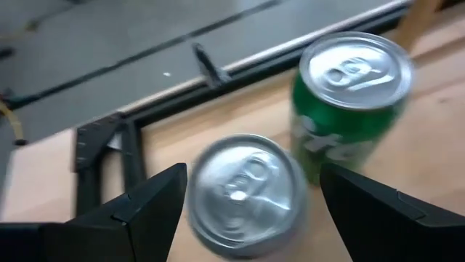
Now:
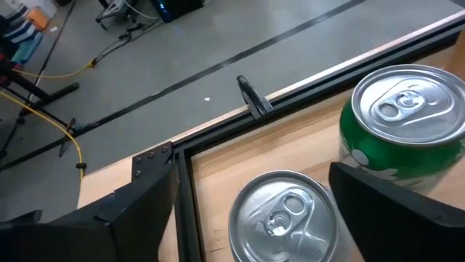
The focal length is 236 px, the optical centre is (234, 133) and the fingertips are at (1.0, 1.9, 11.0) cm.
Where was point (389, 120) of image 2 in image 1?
[336, 85]
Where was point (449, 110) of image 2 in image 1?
[388, 76]
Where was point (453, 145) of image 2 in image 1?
[389, 110]
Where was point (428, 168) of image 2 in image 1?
[366, 133]
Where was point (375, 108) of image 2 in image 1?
[324, 73]
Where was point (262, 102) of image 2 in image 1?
[218, 73]
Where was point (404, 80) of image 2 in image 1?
[352, 48]
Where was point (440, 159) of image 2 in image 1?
[377, 124]
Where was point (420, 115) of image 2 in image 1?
[363, 80]
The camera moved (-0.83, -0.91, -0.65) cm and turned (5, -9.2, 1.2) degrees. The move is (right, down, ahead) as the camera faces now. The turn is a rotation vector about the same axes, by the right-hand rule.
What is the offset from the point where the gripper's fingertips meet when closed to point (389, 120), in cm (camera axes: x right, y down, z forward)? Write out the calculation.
Same point in image 1: (336, 85)
Lens distortion: small
Corrected for the turn = (336, 85) rotated by (-5, 9.2, -1.2) degrees = (382, 100)
Shift in y = 100 - 120 = -20 px
Pixels from centre = 100 - 133 = -33 px
Depth = (focal length * move down - pixels from centre * move ahead) / shift = (236 * (-0.91) - (-33) * (-0.65)) / (-20) = (-214.76 - 21.45) / (-20) = -236.21 / (-20) = 11.8 cm
Right of the camera ≈ 7.9 cm
Down from the camera ≈ -0.6 cm
Offset = (right, down, depth) - fingertips = (7.9, -0.6, 11.8) - (1.0, 1.9, 11.0) = (6.9, -2.5, 0.8) cm
Would closing now pinch that exact spot? no
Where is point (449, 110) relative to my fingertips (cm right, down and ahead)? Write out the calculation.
Same point in image 1: (388, 76)
Lens distortion: small
Corrected for the turn = (388, 76) rotated by (-5, 9.2, -1.2) degrees = (444, 88)
Shift in y = 88 - 110 = -22 px
Pixels from centre = 88 - 133 = -45 px
Depth = (focal length * move down - pixels from centre * move ahead) / shift = (236 * (-0.91) - (-45) * (-0.65)) / (-22) = (-214.76 - 29.25) / (-22) = -244.01 / (-22) = 11.1 cm
Right of the camera ≈ 10.3 cm
Down from the camera ≈ -1.1 cm
Offset = (right, down, depth) - fingertips = (10.3, -1.1, 11.1) - (1.0, 1.9, 11.0) = (9.3, -3.0, 0.1) cm
Would closing now pinch that exact spot? no
